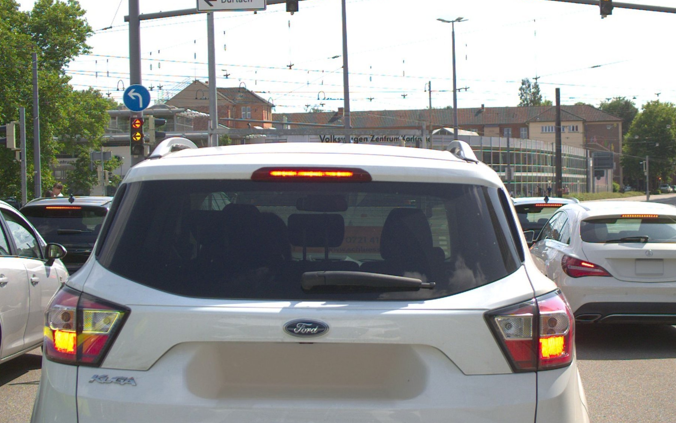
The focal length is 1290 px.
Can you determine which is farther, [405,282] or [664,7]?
[664,7]

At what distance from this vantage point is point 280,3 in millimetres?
27507

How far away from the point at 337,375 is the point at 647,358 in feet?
29.0

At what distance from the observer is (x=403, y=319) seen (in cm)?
356

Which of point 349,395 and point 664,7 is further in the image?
point 664,7

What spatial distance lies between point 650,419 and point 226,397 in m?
5.83

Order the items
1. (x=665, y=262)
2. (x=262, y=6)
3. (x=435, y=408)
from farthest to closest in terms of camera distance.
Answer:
(x=262, y=6), (x=665, y=262), (x=435, y=408)

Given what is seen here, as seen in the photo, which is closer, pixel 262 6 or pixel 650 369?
pixel 650 369

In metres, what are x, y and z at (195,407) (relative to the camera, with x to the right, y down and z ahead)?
(-0.40, 0.54, 3.59)

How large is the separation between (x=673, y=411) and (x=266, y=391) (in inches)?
249

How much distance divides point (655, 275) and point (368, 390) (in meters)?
9.15

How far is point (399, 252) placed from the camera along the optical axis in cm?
364

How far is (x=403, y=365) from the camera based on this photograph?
3.56m

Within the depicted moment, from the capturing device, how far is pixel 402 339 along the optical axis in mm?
3533

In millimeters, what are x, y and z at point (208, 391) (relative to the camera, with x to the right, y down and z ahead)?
(-345, 477, 3424)

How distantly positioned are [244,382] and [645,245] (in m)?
9.20

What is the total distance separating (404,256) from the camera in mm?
3576

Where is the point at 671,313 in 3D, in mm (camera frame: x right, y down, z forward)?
(3149, 950, 12145)

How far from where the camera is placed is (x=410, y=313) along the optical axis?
11.9 ft

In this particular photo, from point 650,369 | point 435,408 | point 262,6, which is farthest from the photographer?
point 262,6

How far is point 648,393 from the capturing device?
9.94 m

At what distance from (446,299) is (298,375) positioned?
18.2 inches

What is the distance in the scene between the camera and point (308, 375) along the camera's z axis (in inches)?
142
